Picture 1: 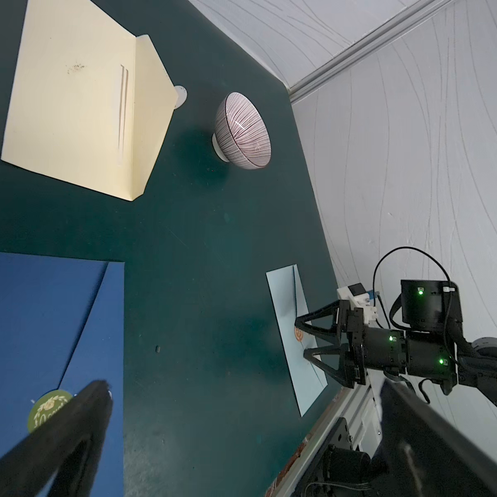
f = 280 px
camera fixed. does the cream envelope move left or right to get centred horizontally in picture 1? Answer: right
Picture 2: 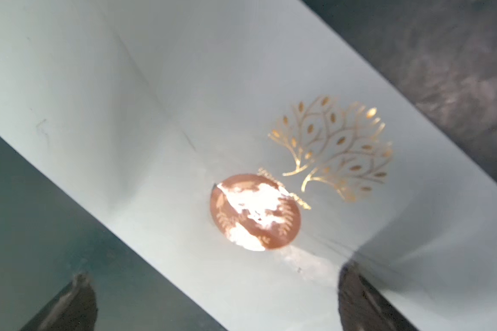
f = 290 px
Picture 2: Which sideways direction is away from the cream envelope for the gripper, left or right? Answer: right
